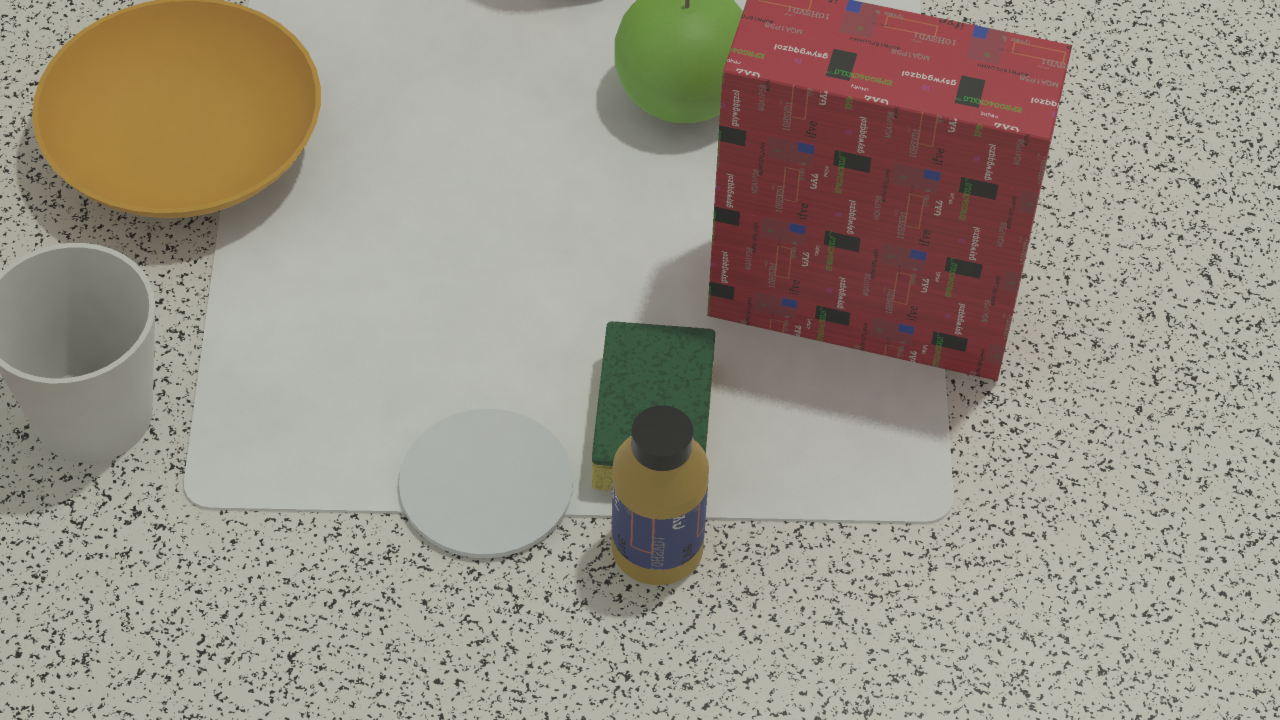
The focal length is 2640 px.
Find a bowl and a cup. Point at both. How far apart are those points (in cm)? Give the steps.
Bowl: at (177, 107), depth ≈ 153.0 cm
Cup: at (75, 335), depth ≈ 140.5 cm
Offset in the image plane ≈ 13.7 cm
Depth offset = 153.0 - 140.5 = 12.5 cm
Straight-line distance = sqrt(offset in the image plane^2 + depth offset^2) = sqrt(13.7^2 + 12.5^2) = 18.5 cm
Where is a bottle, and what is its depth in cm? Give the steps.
Location: (659, 498)
Edges: (612, 494), (706, 495)
Apparent size = sqrt((706 - 612)^2 + (495 - 494)^2) = 94 px
Real size ≈ 4.6 cm
Distance from the camera = focal length * real size / apparent size = 2640 * 4.6 / 94 = 129.2 cm
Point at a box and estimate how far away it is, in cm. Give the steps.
Location: (880, 178)
Edges: (718, 143), (1035, 213)
Apparent size = sqrt((1035 - 718)^2 + (213 - 143)^2) = 325 px
Real size ≈ 16.3 cm
Distance from the camera = focal length * real size / apparent size = 2640 * 16.3 / 325 = 132.4 cm
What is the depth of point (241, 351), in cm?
143.4
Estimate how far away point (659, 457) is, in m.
1.27
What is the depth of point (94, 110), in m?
1.52
